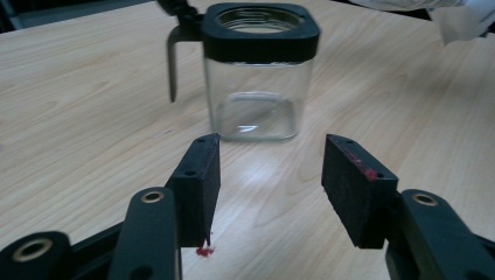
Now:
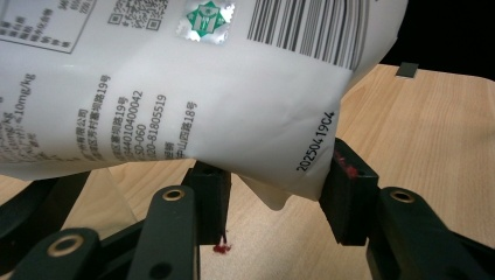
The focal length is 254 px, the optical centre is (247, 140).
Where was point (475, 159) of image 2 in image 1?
out of view
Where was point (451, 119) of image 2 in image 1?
out of view
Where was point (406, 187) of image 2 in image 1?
[483, 101]
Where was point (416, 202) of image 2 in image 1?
on the gripper
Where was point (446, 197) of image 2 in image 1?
out of view
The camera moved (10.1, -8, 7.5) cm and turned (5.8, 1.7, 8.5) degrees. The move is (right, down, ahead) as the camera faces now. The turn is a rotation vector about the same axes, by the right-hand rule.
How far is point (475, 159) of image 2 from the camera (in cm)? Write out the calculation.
In image 1: out of view, so can't triangulate
Depth ≈ 19.9 cm
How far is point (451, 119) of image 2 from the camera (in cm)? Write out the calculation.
In image 1: out of view, so can't triangulate
Depth ≈ 24.2 cm
